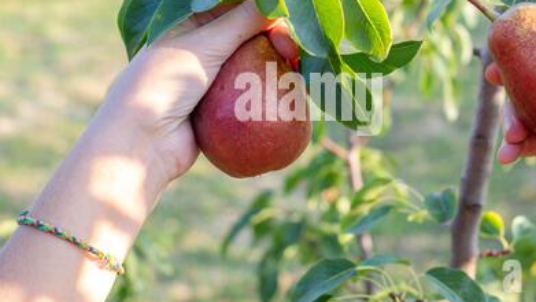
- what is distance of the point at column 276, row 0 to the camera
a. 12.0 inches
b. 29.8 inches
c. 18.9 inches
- b
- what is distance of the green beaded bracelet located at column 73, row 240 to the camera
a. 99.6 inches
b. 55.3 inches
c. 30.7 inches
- c
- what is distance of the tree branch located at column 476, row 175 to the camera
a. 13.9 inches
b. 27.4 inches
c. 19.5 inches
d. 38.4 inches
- d
